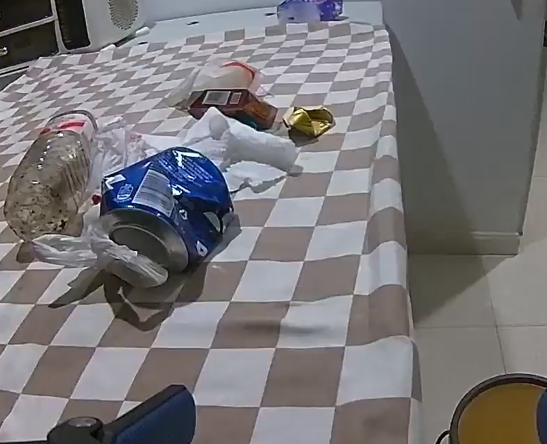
How far is point (85,177) beyond the tabletop at (297,340) as seen from the camera?
Answer:
That's about 19.5 cm.
How far is point (452,301) beyond point (110,275) as seen from the camera?
Answer:
That's about 97.2 cm.
How far is point (448,234) beyond point (403,94) as seen from the camera?
Answer:
That's about 21.0 cm.
How far is point (478,49) beyond point (366,404) as seen from the camera?
Answer:
That's about 92.2 cm.
Please compute the straight-line distance between point (110,275) and the tabletop at (297,340).
Answer:
Roughly 16.1 cm.
